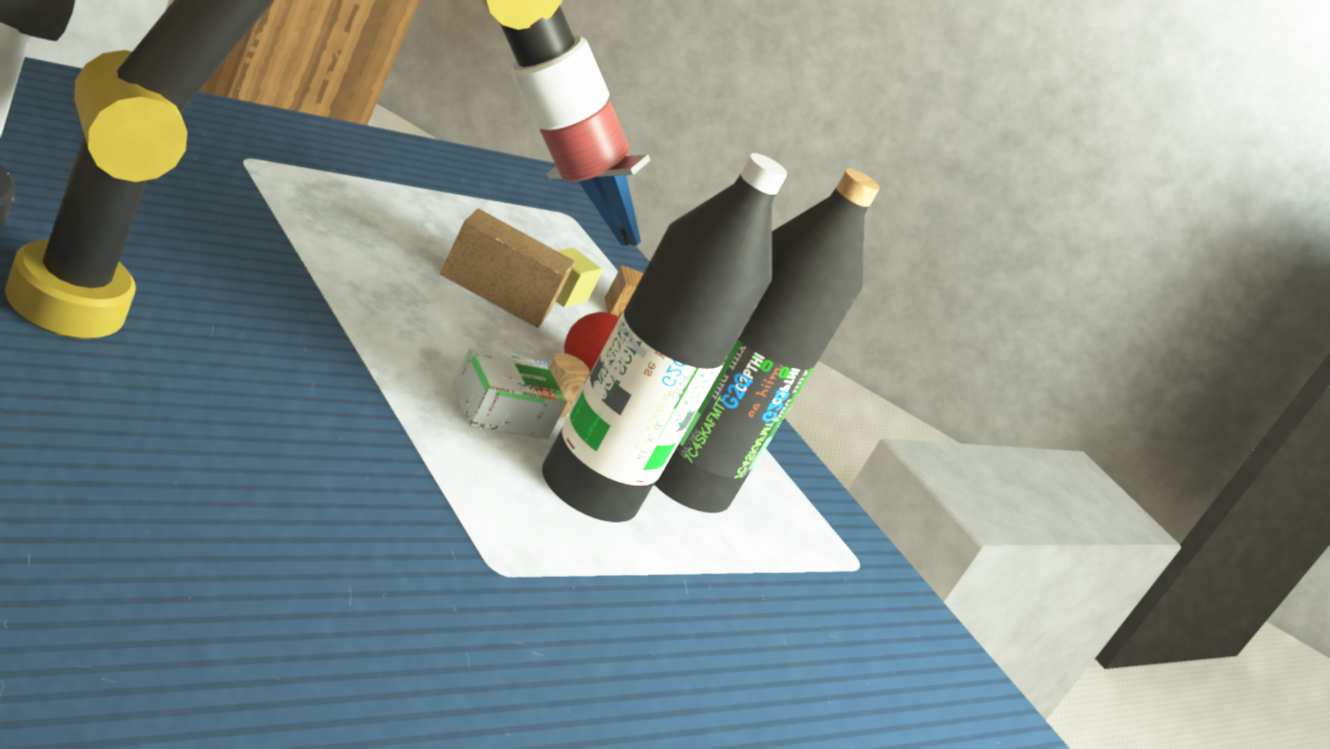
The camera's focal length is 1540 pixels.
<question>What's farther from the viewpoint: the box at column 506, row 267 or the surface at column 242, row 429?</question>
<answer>box at column 506, row 267</answer>
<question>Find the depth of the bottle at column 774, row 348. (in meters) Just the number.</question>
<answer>1.23</answer>
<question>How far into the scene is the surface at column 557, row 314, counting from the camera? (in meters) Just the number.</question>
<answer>1.50</answer>
